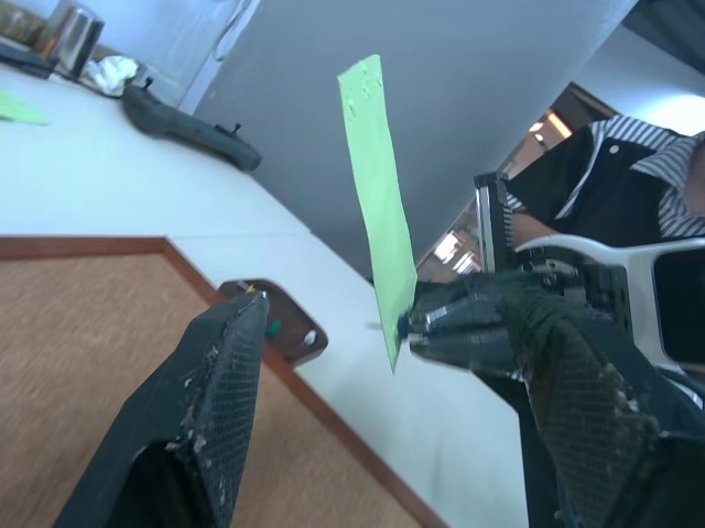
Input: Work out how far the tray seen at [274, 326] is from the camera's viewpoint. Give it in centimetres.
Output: 33.2
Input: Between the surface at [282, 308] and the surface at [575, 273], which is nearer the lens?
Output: surface at [575, 273]
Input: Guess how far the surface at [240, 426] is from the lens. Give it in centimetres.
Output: 7.9
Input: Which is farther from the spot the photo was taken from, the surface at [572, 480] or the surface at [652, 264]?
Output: surface at [652, 264]
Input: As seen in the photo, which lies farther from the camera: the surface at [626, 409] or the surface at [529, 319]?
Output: surface at [529, 319]
